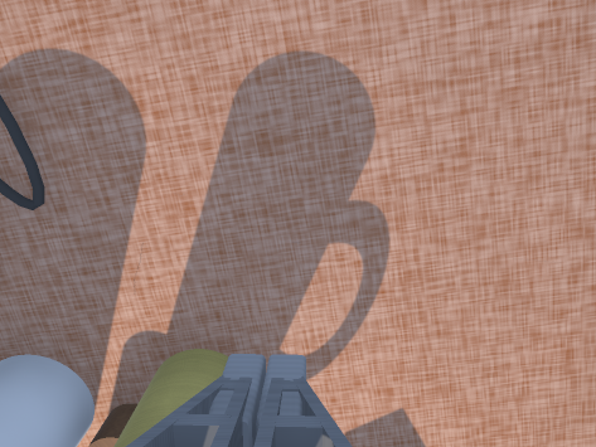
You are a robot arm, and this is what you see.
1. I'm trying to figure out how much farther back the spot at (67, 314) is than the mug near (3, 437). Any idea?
4.2 cm
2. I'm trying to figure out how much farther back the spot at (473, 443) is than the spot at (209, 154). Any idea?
5.4 cm
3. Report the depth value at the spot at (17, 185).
25.3 cm
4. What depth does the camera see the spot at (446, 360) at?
27.4 cm
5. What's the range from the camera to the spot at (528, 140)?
22.7 cm
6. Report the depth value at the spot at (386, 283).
25.9 cm
